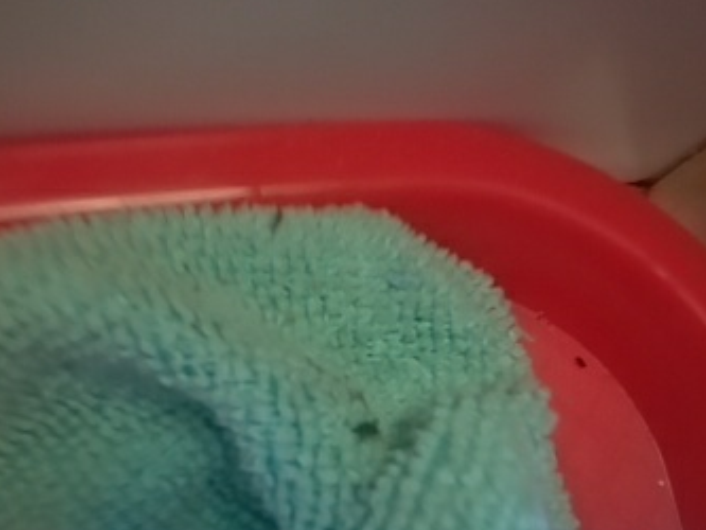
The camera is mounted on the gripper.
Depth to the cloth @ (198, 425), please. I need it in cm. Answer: 8.1cm
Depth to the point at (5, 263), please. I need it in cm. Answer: 8.1cm
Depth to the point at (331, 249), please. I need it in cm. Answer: 9.3cm
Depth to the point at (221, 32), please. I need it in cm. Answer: 8.4cm
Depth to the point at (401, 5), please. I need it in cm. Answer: 8.5cm
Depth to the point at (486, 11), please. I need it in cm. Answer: 8.8cm
